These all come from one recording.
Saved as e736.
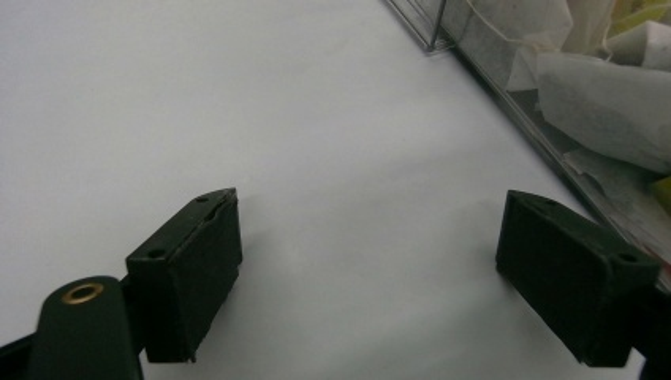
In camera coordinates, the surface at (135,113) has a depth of 15 centimeters.
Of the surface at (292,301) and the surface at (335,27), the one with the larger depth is the surface at (335,27).
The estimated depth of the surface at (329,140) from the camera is 14 centimeters.
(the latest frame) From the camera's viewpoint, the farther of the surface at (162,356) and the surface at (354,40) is the surface at (354,40).
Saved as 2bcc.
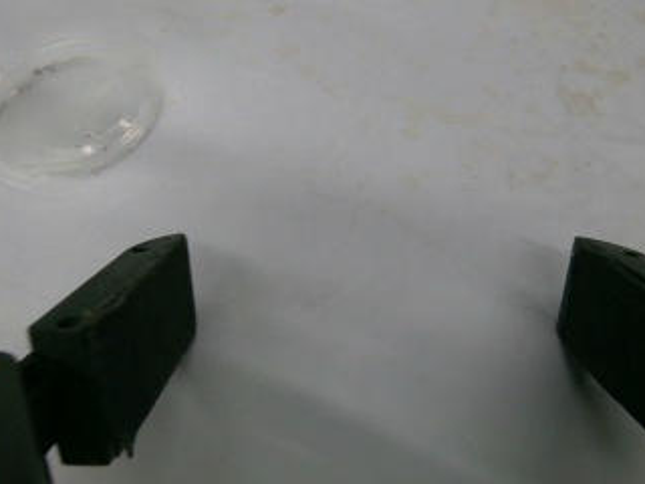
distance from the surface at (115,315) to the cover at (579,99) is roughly 14 centimeters
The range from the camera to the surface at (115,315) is 7 centimeters.
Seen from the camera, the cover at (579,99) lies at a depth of 13 centimeters.
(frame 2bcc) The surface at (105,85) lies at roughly 14 centimeters from the camera.
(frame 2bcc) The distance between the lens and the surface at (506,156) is 12 centimeters.
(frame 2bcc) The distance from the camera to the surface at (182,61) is 14 centimeters.
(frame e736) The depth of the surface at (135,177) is 13 centimeters.
